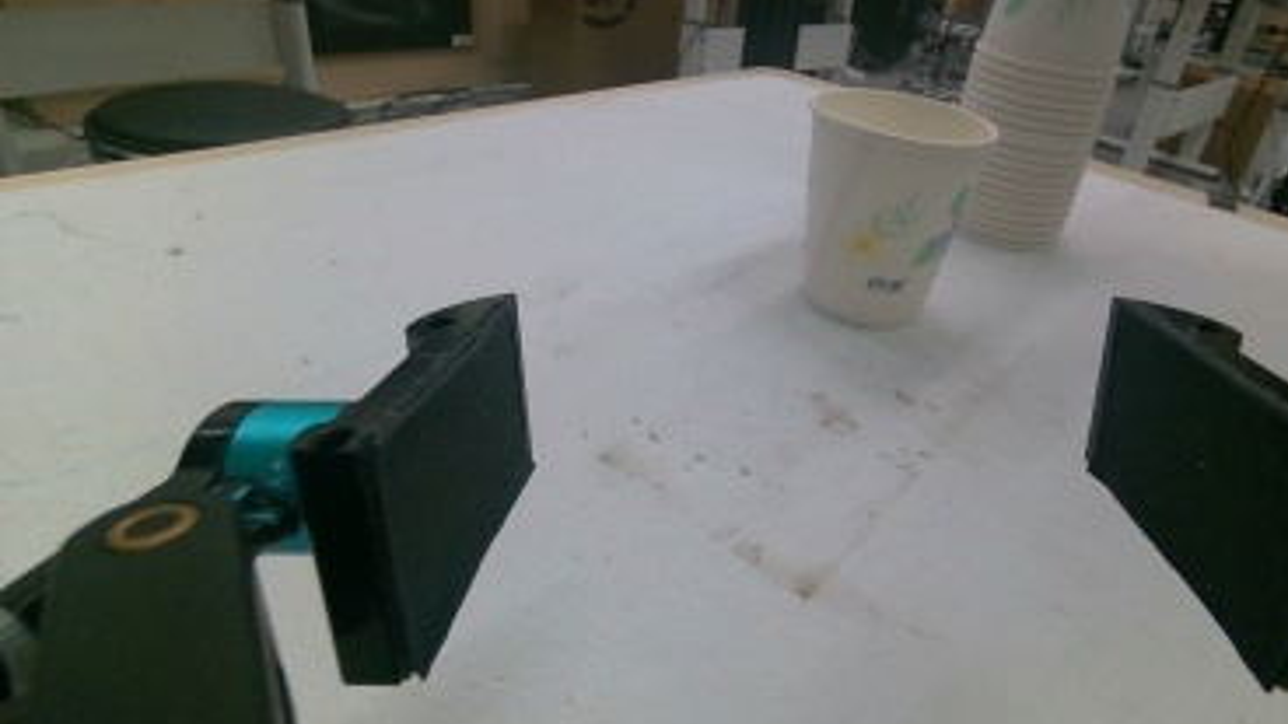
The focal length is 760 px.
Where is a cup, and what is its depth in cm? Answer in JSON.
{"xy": [897, 148], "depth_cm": 26.2}
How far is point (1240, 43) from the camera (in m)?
2.486
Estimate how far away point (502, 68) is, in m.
2.690
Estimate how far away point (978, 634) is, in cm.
18.2
